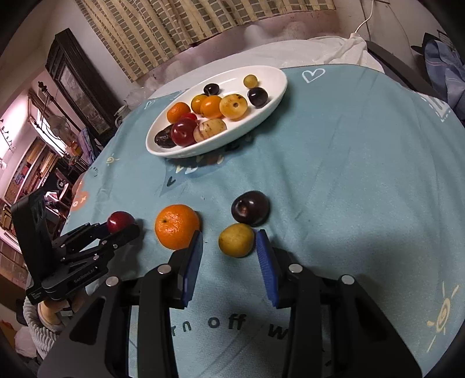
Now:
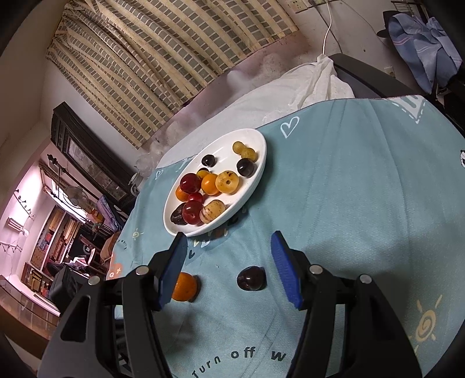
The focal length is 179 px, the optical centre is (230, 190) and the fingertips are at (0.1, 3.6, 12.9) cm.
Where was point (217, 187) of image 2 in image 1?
[221, 108]
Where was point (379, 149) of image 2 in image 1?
[412, 123]
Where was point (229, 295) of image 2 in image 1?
[215, 237]
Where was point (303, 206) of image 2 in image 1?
[327, 145]
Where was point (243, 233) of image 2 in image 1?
[244, 162]
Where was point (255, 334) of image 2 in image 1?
[247, 296]
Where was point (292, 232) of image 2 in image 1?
[312, 169]
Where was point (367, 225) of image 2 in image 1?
[404, 182]
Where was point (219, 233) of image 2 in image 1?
[211, 159]
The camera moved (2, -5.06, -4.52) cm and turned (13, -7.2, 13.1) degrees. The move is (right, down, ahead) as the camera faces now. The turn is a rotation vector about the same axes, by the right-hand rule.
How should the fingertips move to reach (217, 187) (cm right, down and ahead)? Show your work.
Match in image 1: (221, 108)
Lens distortion: too large to triangulate
Depth by eye ≈ 29.3 cm
Right of the camera = (x - centre x) × depth / focal length = (217 - 230) × 29.3 / 179 = -2.1 cm
Down from the camera = (y - centre y) × depth / focal length = (187 - 190) × 29.3 / 179 = -0.5 cm
From the fingertips = (right, down, depth) - fingertips = (-2.1, -0.5, 29.3) - (0.1, 3.6, 12.9) = (-2.2, -4.1, 16.4) cm
Between the fingers? no
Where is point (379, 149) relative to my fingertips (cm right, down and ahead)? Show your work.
Match in image 1: (412, 123)
Lens distortion: too large to triangulate
Depth by eye ≈ 14.7 cm
Right of the camera ≈ 17.0 cm
Down from the camera ≈ -4.6 cm
From the fingertips = (right, down, depth) - fingertips = (17.0, -4.6, 14.7) - (0.1, 3.6, 12.9) = (16.9, -8.2, 1.8) cm
Between the fingers? no
